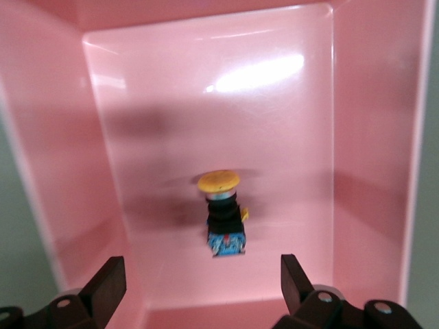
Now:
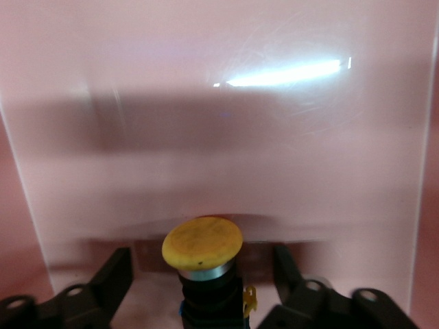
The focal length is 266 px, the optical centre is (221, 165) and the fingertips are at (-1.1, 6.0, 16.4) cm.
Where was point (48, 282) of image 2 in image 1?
[122, 218]
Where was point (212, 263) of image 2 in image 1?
[226, 187]
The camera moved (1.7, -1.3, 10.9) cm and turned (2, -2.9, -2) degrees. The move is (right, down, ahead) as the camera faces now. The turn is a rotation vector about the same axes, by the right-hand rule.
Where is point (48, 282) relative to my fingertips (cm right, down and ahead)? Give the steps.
Same point in image 1: (122, 218)
Lens distortion: small
Corrected for the turn = (122, 218) rotated by (-2, 2.9, 2) degrees = (134, 223)
Disparity in x = 134 - 48 = 86 px
Pixels from centre = 134 - 221 = -87 px
Depth = (focal length · move right - pixels from centre · move ahead) / disparity = (266 · 1.7 - (-87) · 10.9) / 86 = (452.2 - (-948.3)) / 86 = 1400.5 / 86 = 16.3 cm
Right of the camera ≈ -10.7 cm
Down from the camera ≈ 7.3 cm
From the fingertips = (right, down, depth) - fingertips = (-10.7, 7.3, 16.3) - (-1.1, 6.0, 16.4) = (-9.6, 1.3, -0.1) cm
Would closing now pinch that exact spot? no
